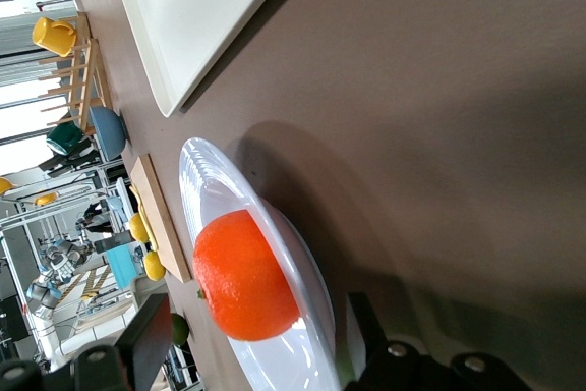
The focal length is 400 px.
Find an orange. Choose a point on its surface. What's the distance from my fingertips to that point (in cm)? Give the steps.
Where the fingertips would meet: at (258, 305), depth ≈ 16.4 cm
Orange: at (247, 276), depth ≈ 20.3 cm
Ahead = object depth − fingertip depth = 20.3 − 16.4 = 3.9 cm
Right of the fingertips ≈ -0.8 cm
Down from the fingertips ≈ -0.1 cm
Total distance = √(ahead² + right² + down²) = √(3.9² + (-0.8)² + (-0.1)²) = 4.0 cm
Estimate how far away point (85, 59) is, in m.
0.917
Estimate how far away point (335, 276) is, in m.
0.210
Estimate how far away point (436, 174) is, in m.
0.127
